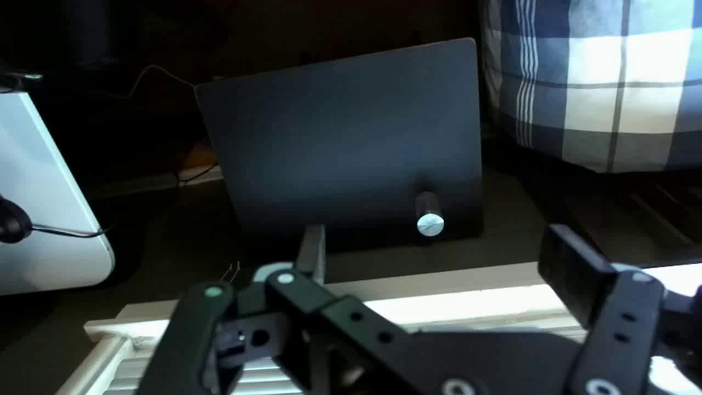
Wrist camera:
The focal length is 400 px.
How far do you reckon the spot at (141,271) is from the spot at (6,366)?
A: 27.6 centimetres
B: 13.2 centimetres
A: 27.6 centimetres
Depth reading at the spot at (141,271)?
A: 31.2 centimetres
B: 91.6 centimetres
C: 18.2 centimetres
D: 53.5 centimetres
B: 91.6 centimetres
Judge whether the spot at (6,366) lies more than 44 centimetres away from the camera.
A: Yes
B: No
A: Yes
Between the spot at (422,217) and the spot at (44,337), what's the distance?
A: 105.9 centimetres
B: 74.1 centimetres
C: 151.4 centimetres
B: 74.1 centimetres
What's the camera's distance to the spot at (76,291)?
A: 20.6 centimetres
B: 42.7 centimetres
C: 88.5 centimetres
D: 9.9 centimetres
C: 88.5 centimetres
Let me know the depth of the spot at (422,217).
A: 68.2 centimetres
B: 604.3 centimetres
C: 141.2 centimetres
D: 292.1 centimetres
A: 68.2 centimetres
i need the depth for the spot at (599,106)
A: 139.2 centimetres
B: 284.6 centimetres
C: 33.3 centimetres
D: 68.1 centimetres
D: 68.1 centimetres
